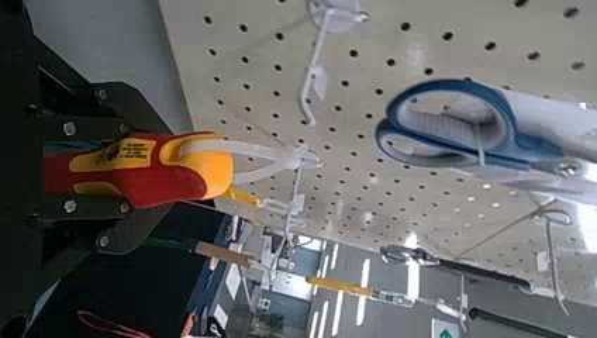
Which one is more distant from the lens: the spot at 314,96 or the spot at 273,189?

The spot at 273,189

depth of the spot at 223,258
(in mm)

458 mm

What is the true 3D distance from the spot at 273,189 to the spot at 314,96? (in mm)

188 mm

